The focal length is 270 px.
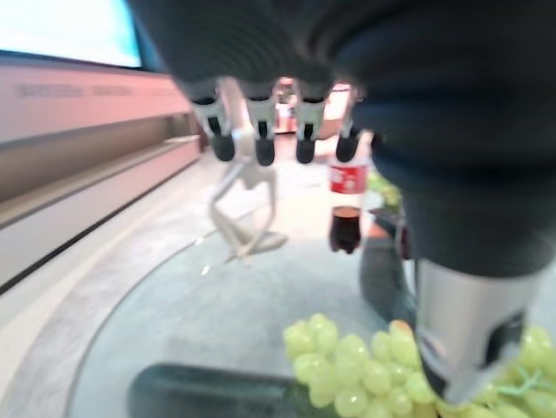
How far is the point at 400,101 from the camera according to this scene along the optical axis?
0.168 feet

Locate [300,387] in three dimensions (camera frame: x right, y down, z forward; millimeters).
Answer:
(22, 181, 270)

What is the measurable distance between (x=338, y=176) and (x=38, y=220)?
1.347m

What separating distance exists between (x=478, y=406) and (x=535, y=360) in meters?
0.062

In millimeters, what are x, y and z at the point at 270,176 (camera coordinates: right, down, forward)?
(-14, -55, 477)

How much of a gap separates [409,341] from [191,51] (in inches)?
10.25

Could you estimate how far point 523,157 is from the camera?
41 mm

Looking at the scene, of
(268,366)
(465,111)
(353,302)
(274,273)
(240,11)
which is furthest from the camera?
(274,273)

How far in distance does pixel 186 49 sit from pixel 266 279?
38.6 centimetres

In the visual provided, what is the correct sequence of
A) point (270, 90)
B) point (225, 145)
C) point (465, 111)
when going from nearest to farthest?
point (465, 111)
point (270, 90)
point (225, 145)

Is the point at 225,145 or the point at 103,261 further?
the point at 103,261

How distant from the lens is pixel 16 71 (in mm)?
1198

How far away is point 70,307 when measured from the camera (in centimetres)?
94.1

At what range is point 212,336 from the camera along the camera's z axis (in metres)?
0.345

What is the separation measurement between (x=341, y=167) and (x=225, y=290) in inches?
10.02

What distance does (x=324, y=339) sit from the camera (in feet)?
0.859

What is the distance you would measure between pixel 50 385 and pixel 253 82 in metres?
0.927

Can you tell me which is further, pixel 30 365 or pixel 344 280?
pixel 30 365

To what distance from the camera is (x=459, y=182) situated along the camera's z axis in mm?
46

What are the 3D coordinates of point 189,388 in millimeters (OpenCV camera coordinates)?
(-93, 189, 283)

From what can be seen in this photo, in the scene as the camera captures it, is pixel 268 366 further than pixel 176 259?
No

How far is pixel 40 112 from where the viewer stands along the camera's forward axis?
130.7 cm

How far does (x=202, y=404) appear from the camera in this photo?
267 mm
